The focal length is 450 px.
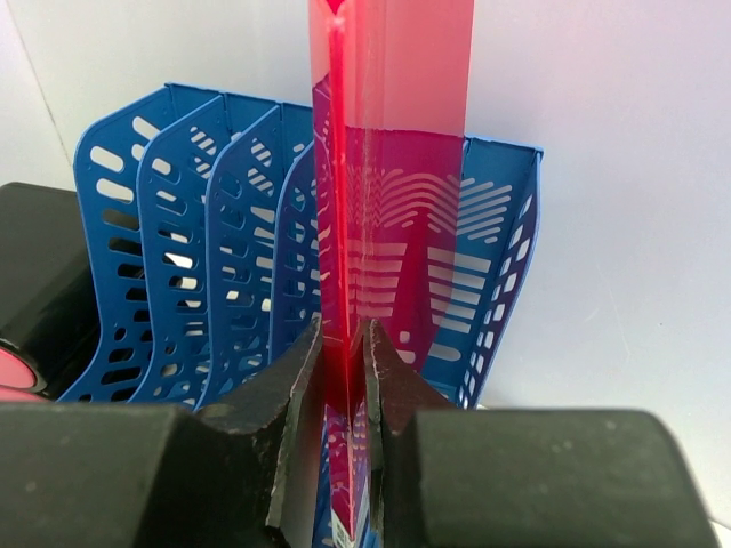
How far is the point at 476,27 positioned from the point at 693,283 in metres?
0.253

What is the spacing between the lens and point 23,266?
1.226 ft

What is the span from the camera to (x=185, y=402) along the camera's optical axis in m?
0.425

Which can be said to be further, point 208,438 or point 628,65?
point 628,65

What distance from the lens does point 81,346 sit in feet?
1.224

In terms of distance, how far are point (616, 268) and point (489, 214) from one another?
0.379 ft

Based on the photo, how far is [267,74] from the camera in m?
0.431

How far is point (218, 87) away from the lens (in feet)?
1.539

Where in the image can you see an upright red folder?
(388, 171)

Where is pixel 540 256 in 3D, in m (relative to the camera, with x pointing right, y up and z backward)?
(0.155, 0.022, -0.396)

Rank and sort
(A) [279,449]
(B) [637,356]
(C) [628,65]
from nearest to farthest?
(A) [279,449]
(C) [628,65]
(B) [637,356]

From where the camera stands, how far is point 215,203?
0.303 metres

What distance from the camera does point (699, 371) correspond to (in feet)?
1.215

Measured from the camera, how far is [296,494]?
0.262 feet

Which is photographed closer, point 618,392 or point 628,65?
point 628,65

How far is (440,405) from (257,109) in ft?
1.130

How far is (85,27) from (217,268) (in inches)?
15.79

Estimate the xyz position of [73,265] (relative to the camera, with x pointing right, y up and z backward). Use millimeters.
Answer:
(-250, 13, -379)
